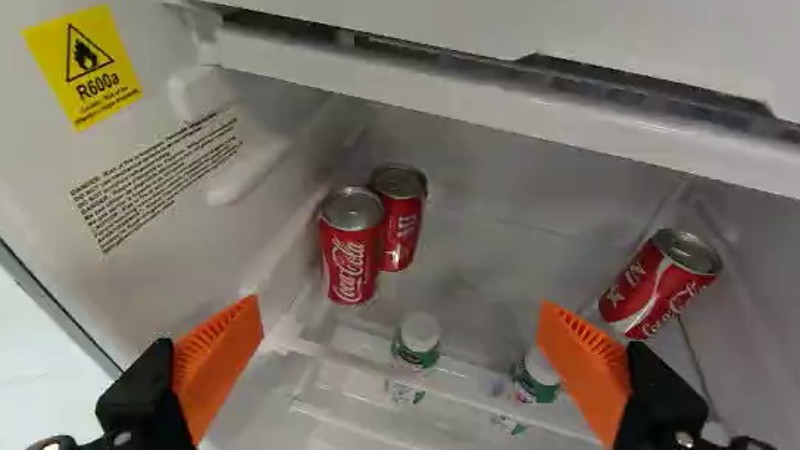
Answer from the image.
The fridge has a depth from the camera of 14.7 cm.
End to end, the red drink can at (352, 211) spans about 11.0 cm.
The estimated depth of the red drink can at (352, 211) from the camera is 29.1 cm.
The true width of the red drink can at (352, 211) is 5.1 cm.
